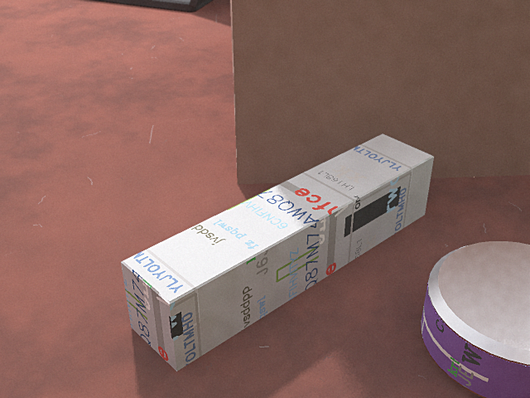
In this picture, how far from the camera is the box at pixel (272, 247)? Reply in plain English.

From the viewpoint of this photo, the box at pixel (272, 247) is 32.0cm away.

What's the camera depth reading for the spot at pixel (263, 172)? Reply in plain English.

The spot at pixel (263, 172) sits 44.6cm from the camera.

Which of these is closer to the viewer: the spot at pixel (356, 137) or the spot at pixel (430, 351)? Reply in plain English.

In the depth comparison of the spot at pixel (356, 137) and the spot at pixel (430, 351), the closer one is the spot at pixel (430, 351).

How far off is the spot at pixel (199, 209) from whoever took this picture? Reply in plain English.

The photo places the spot at pixel (199, 209) at a depth of 42.4cm.

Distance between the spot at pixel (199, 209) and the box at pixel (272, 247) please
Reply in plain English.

Measured point to point, the spot at pixel (199, 209) and the box at pixel (272, 247) are 11.5cm apart.

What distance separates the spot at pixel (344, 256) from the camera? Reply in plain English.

The photo places the spot at pixel (344, 256) at a depth of 37.0cm.

